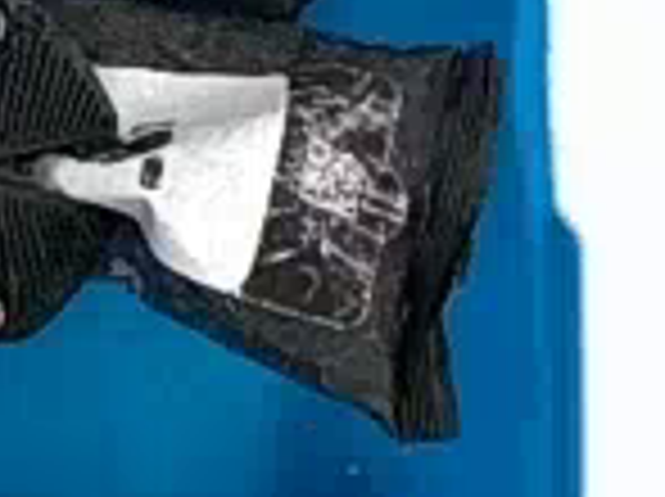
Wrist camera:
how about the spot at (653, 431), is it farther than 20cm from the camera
Yes
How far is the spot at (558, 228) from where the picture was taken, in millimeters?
285mm
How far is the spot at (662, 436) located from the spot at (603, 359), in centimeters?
5.0cm
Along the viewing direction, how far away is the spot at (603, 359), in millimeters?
394mm
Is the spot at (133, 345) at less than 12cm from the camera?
No
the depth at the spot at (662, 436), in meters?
0.413m
